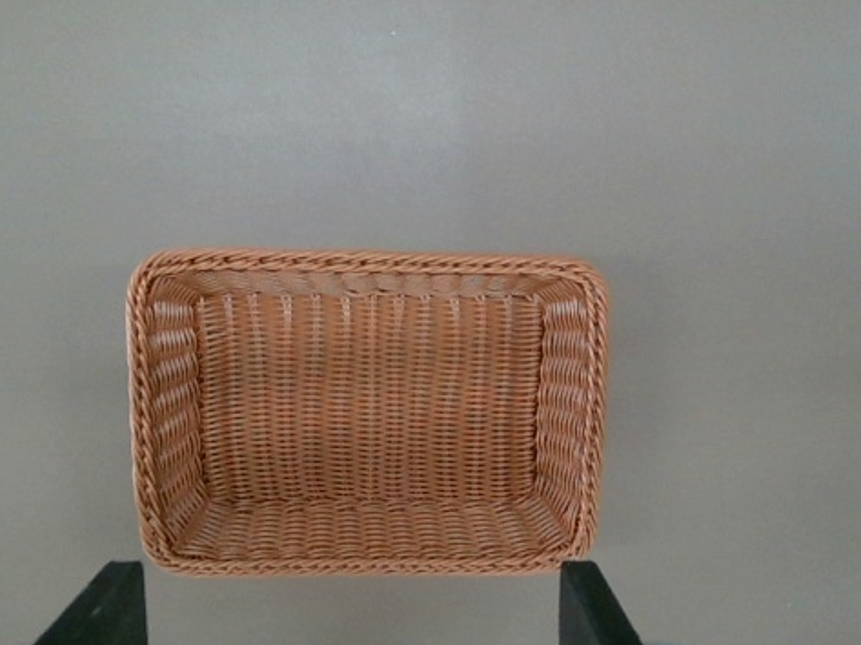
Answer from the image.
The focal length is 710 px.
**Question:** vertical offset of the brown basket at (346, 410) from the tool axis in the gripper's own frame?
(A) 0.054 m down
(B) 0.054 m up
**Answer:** (A) 0.054 m down

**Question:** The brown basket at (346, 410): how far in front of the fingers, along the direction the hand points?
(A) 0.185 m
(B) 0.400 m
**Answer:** (B) 0.400 m

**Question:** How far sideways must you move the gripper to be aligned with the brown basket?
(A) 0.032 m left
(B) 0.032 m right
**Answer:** (A) 0.032 m left

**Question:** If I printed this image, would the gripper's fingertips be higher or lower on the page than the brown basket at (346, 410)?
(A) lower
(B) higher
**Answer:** (A) lower

